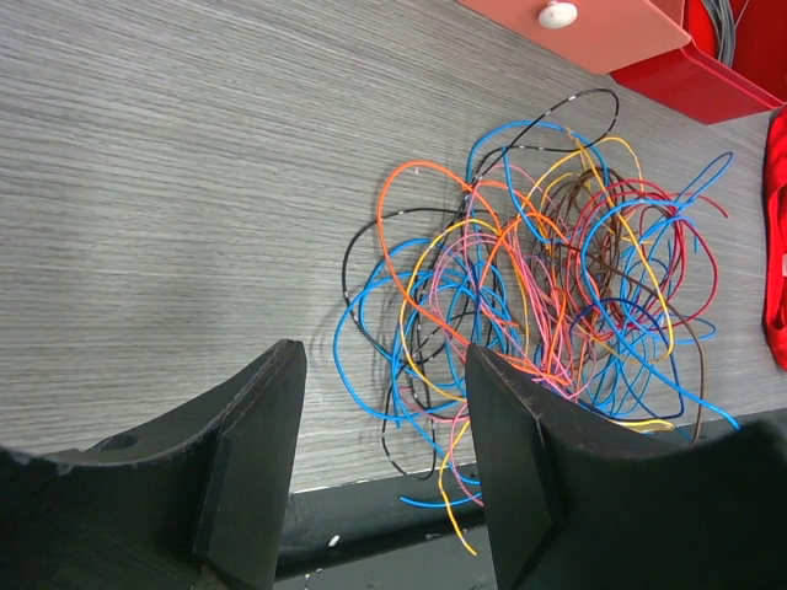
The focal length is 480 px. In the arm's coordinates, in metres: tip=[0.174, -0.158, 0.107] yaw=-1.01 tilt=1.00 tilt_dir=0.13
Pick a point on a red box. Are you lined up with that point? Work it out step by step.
Red box: at (684, 79)
Spot straight below the gripper: (273, 333)
Gap right in the image ≈ 0.300 m
Gap up in the image ≈ 0.181 m
Image right, in the arm's axes = (cos(yaw), sin(yaw)) = (cos(-1.01), sin(-1.01)) = (0.532, -0.847)
Image up, in the arm's axes = (-sin(yaw), cos(yaw)) = (0.847, 0.532)
Move = gap right · image right + gap up · image up = 0.300 · (0.532, -0.847) + 0.181 · (0.847, 0.532) = (0.313, -0.158) m
Target = tip + move = (0.174, -0.158) + (0.313, -0.158) = (0.487, -0.316) m
Length of the move = √(0.313² + (-0.158)²) = 0.351 m
Lined up (within 0.02 m)? 0.351 ≥ 0.02, so no
